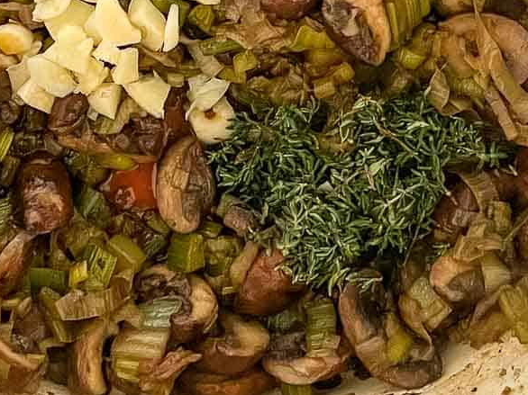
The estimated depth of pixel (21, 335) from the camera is 44.9 cm.
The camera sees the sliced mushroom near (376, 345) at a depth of 44.3 cm.
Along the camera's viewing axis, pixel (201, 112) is 46.1 cm out.
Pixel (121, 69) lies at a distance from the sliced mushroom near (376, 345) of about 10.2 cm.
